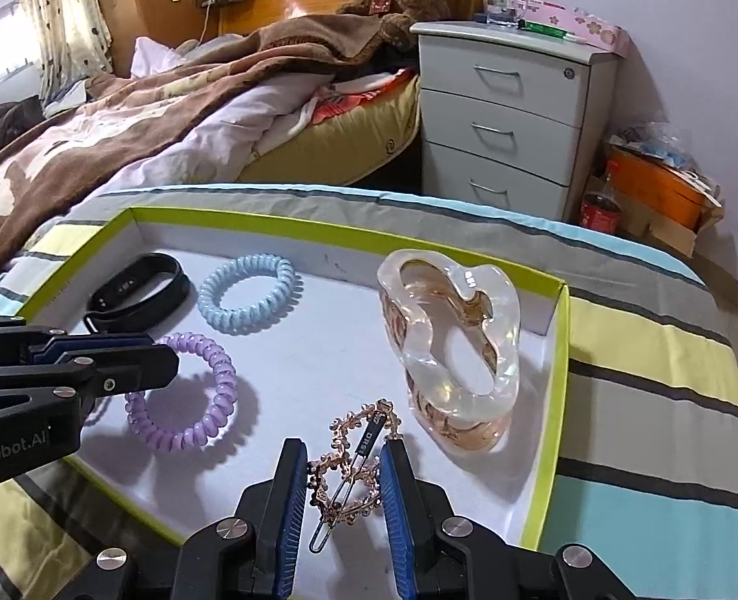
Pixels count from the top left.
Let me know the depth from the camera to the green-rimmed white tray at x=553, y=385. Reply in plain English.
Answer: The distance between the camera and the green-rimmed white tray at x=553, y=385 comes out to 5.2 inches.
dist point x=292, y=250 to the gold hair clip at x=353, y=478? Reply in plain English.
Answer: The Euclidean distance from point x=292, y=250 to the gold hair clip at x=353, y=478 measures 5.2 inches.
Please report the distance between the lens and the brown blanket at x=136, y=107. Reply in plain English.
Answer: Looking through the camera, the brown blanket at x=136, y=107 is about 39.2 inches away.
